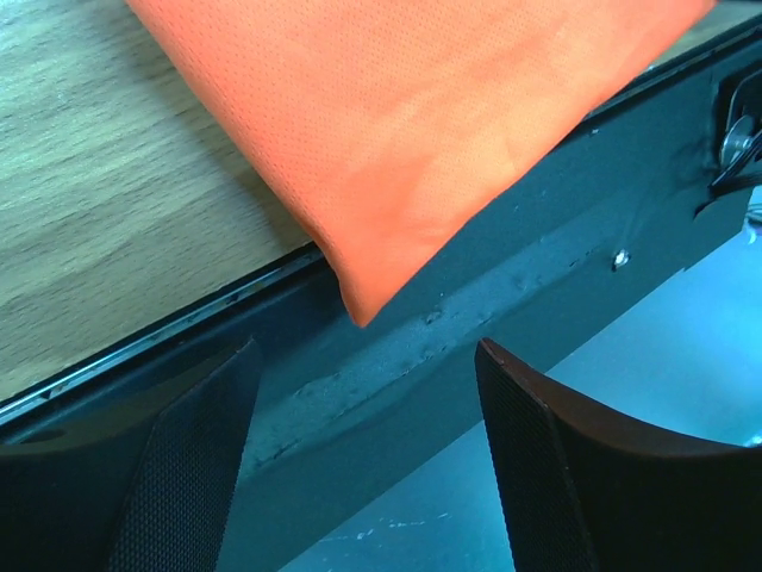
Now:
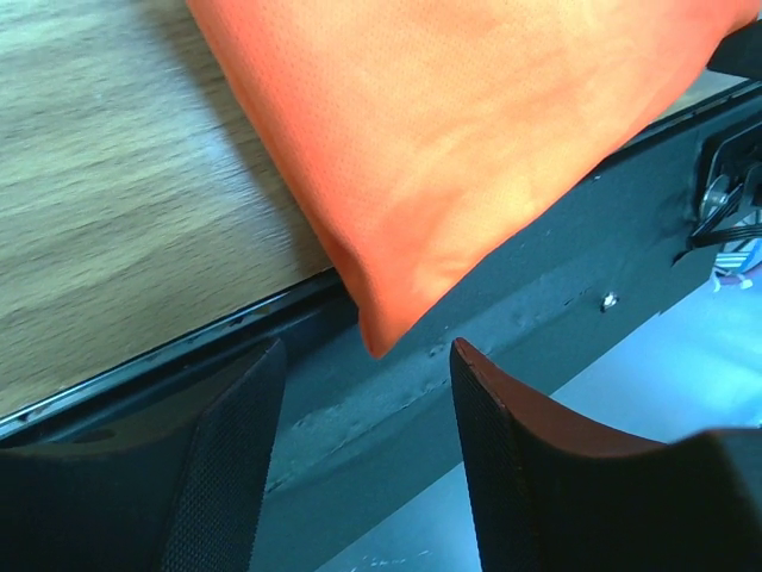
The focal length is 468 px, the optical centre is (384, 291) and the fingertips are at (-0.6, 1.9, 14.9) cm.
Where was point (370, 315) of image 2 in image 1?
[347, 286]
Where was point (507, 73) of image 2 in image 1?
[464, 32]
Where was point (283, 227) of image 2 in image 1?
[257, 205]
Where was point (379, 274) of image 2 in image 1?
[346, 246]
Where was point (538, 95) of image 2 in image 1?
[503, 52]
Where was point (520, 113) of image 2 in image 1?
[486, 72]
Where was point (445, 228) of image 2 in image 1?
[418, 195]
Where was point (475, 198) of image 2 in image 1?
[447, 163]
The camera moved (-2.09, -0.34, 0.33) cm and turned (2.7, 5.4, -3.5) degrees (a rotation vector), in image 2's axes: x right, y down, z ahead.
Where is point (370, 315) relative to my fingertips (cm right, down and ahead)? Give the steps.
Match in image 1: (347, 286)
Lens distortion: small
With the camera's turn undone = (347, 286) rotated by (-2.7, -5.4, 3.5) degrees = (302, 304)
Shift in x = 302 - 370 = -68 px
Pixels from centre = 302 - 384 = -82 px
Depth = (focal length * move right - pixels from centre * move ahead) / shift = (468 * (-2.09) - (-82) * 0.33) / (-68) = (-978.12 - (-27.06)) / (-68) = -951.06 / (-68) = 14.0 cm
Right of the camera = (x - centre x) * depth / focal length = (370 - 384) * 14.0 / 468 = -0.4 cm
Down from the camera = (y - centre y) * depth / focal length = (315 - 291) * 14.0 / 468 = 0.7 cm
Offset = (right, down, depth) - fingertips = (-0.4, 0.7, 14.0) - (-0.6, 1.9, 14.9) = (0.2, -1.2, -0.9) cm
Between the fingers? maybe
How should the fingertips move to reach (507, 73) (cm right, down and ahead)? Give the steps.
Match in image 1: (464, 32)
Lens distortion: small
With the camera's turn undone = (464, 32) rotated by (-2.7, -5.4, 3.5) degrees = (432, 67)
Shift in x = 432 - 507 = -75 px
Pixels from centre = 432 - 384 = 48 px
Depth = (focal length * move right - pixels from centre * move ahead) / shift = (468 * (-2.09) - 48 * 0.33) / (-75) = (-978.12 - 15.84) / (-75) = -993.96 / (-75) = 13.3 cm
Right of the camera = (x - centre x) * depth / focal length = (507 - 384) * 13.3 / 468 = 3.5 cm
Down from the camera = (y - centre y) * depth / focal length = (73 - 291) * 13.3 / 468 = -6.2 cm
Offset = (right, down, depth) - fingertips = (3.5, -6.2, 13.3) - (-0.6, 1.9, 14.9) = (4.1, -8.1, -1.6) cm
Between the fingers? no
